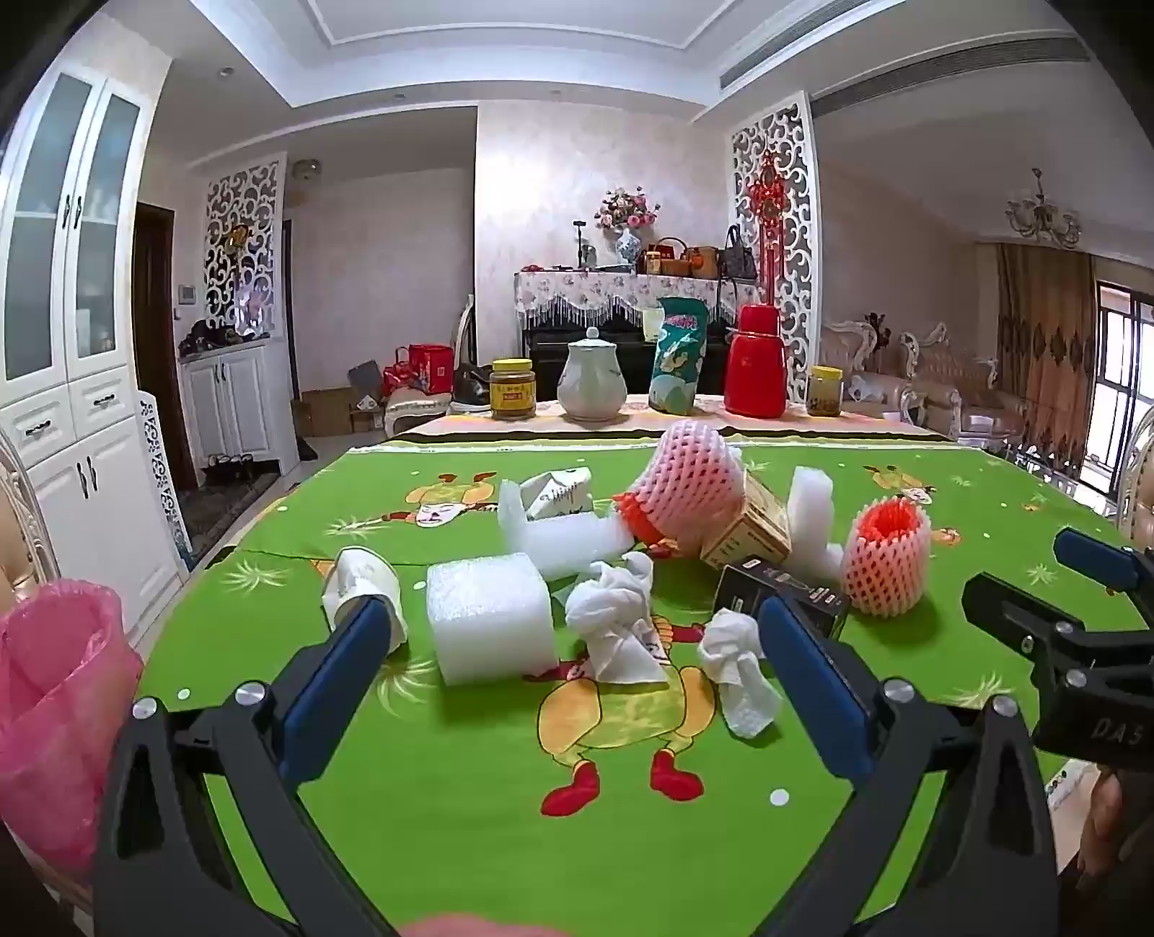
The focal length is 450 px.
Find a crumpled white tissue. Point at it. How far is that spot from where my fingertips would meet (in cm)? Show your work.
Where the fingertips would meet: at (575, 590), depth ≈ 13.1 cm
Crumpled white tissue: at (614, 620), depth ≈ 23.8 cm
Ahead = object depth − fingertip depth = 23.8 − 13.1 = 10.7 cm
Right of the fingertips ≈ 2.1 cm
Down from the fingertips ≈ 4.7 cm
Straight-line distance = √(ahead² + right² + down²) = √(10.7² + 2.1² + 4.7²) = 11.9 cm
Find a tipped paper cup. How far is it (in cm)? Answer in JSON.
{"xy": [361, 577], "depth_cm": 25.3}
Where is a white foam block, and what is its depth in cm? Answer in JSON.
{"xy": [491, 620], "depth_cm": 22.3}
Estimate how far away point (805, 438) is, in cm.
70.9
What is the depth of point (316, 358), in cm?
356.1
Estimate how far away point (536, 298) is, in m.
2.353
